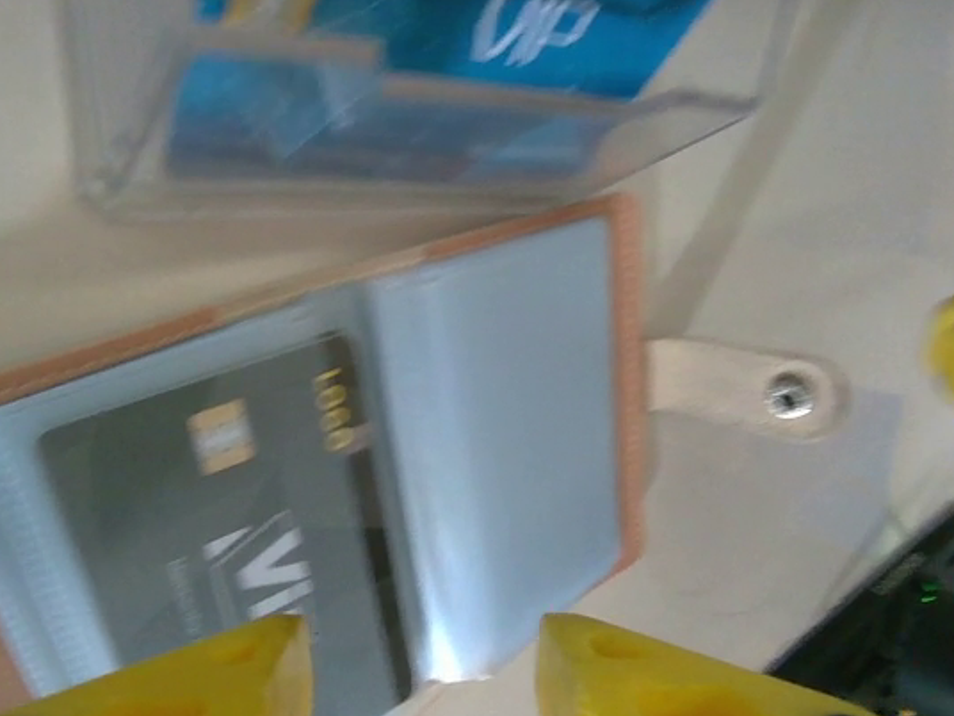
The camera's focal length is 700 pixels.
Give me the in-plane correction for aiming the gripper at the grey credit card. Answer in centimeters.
That's 3.4 cm left and 0.3 cm up.
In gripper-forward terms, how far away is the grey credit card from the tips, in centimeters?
Something like 2.9 cm.
